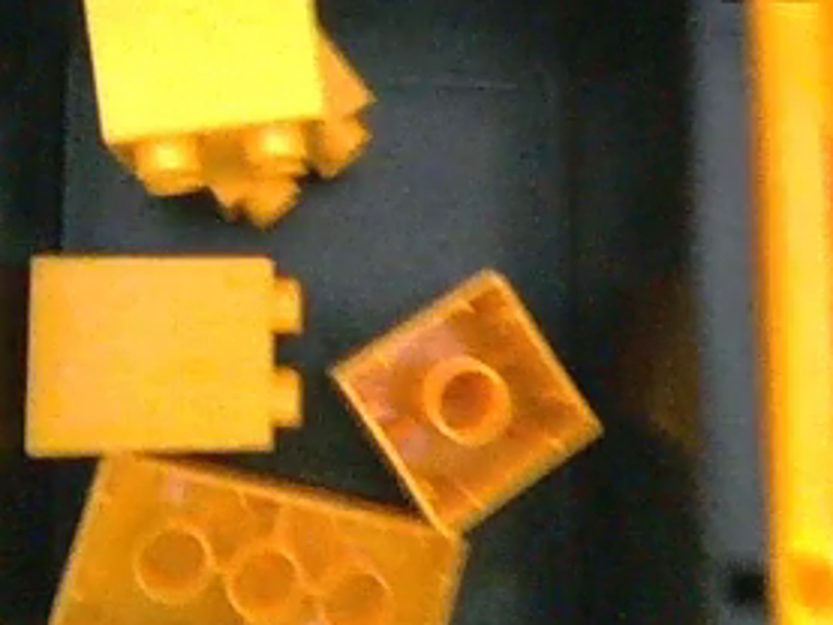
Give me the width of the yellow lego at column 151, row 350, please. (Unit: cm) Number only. 3.8
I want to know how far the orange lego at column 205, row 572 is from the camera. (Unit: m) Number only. 0.200
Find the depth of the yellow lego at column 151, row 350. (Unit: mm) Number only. 192
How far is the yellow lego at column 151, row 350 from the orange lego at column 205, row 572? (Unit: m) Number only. 0.040
